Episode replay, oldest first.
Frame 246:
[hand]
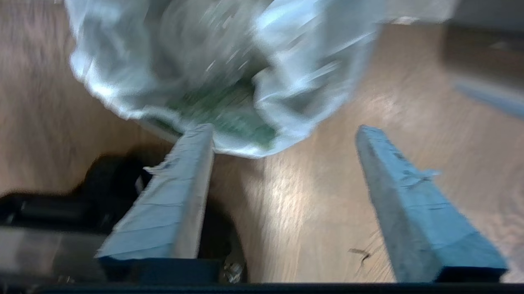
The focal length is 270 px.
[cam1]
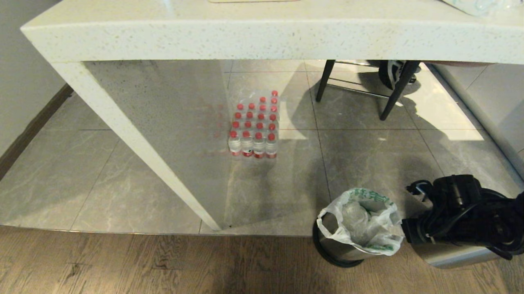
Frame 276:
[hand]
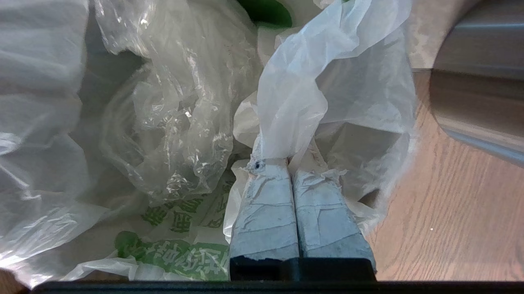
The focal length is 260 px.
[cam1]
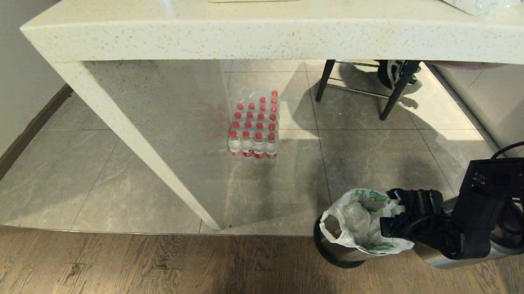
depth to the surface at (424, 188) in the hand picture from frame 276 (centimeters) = 44.3
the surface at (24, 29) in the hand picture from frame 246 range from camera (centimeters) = 49.1
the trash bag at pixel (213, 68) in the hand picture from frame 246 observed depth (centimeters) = 23.1
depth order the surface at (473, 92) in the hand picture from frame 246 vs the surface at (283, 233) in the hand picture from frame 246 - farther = surface at (283, 233) in the hand picture from frame 246
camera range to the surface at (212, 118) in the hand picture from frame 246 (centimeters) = 22.5
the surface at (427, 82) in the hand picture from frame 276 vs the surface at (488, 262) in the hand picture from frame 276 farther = surface at (488, 262) in the hand picture from frame 276
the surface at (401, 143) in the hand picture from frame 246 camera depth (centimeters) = 50.5
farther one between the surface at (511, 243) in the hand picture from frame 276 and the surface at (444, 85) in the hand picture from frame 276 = surface at (511, 243) in the hand picture from frame 276
